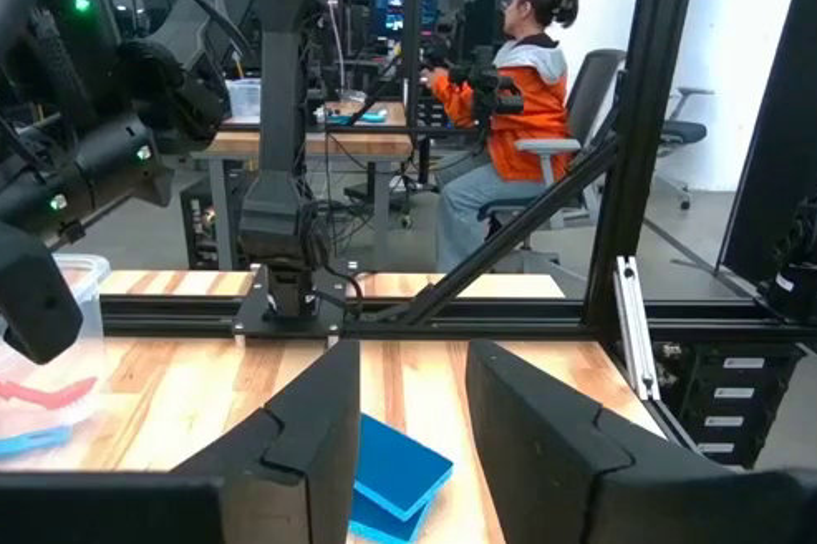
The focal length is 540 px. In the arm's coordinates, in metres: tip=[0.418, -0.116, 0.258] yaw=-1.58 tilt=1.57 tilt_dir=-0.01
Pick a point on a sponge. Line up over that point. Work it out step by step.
Sponge: at (395, 478)
Where the gripper would land: below the picture
Offset right in the picture ≈ 0.003 m
Offset up in the picture ≈ 0.225 m
Picture right, in the arm's axes = (cos(yaw), sin(yaw)) = (cos(-1.58), sin(-1.58)) = (-0.009, -1.000)
Picture up, in the arm's axes = (-sin(yaw), cos(yaw)) = (1.000, -0.009)
Move = offset right · picture right + offset up · picture up = 0.003 · (-0.009, -1.000) + 0.225 · (1.000, -0.009) = (0.225, -0.005) m
Target = tip + move = (0.418, -0.116) + (0.225, -0.005) = (0.643, -0.121) m
Length of the move = √(0.225² + (-0.005)²) = 0.225 m
Lined up before moving (within 0.02 m)? 0.225 ≥ 0.02, so no
